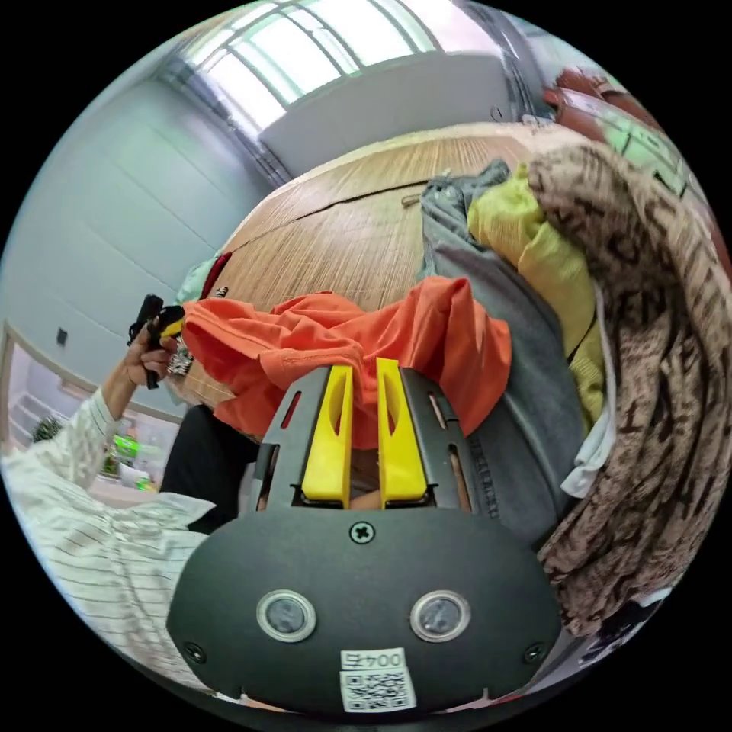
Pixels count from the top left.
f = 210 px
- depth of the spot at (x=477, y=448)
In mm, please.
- 184 mm
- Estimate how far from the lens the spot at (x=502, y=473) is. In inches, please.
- 6.3 in
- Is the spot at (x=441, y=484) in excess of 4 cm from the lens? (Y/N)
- Y
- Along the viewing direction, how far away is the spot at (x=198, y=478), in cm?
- 38.3 cm
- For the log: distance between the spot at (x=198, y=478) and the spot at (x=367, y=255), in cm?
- 65.7 cm
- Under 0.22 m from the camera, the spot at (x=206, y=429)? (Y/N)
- N
